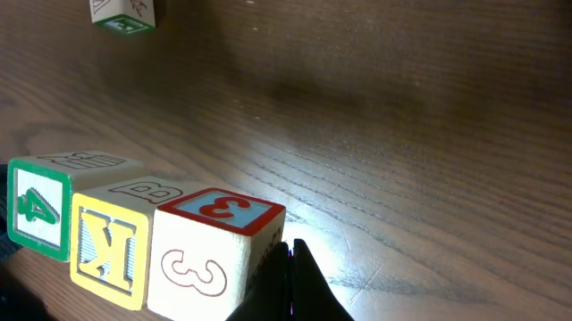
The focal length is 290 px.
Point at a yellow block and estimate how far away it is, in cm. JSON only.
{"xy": [108, 218], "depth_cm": 8.9}
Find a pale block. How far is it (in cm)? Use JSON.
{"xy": [217, 227], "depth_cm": 7.7}
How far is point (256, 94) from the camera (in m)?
0.197
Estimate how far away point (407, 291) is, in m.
0.173
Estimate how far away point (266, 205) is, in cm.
9.8
